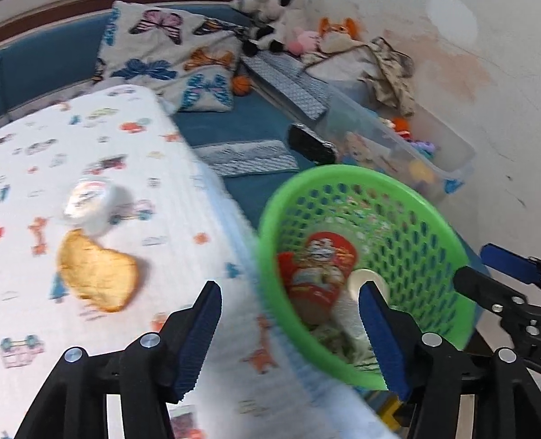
the camera and the spot at pixel (326, 335) less than 610 mm apart?
yep

Tell me how far it is between the spot at pixel (400, 308) and the spot at pixel (326, 335). Roughly is fine.
142 mm

How far back from the lens is the spot at pixel (515, 327)? Roughly is fine.
94 mm

